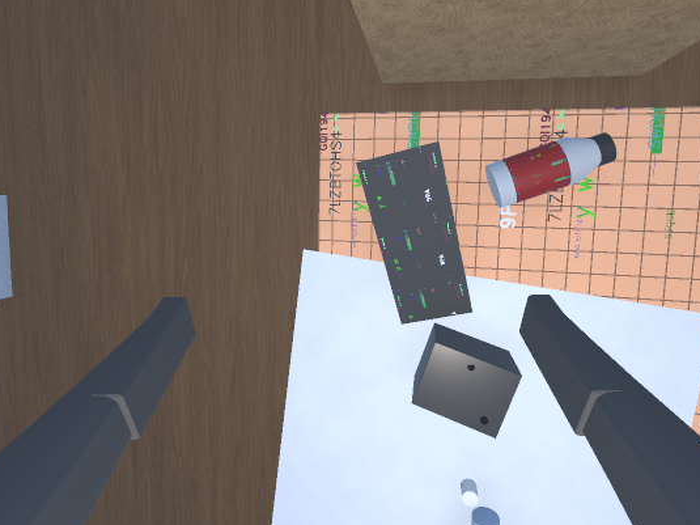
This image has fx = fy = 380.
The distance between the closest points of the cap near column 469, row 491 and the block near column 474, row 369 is 9.3 cm.
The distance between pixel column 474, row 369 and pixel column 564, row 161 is 21.7 cm.
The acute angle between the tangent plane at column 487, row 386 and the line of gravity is 90 degrees.
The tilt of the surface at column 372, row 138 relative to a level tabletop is 0 degrees.
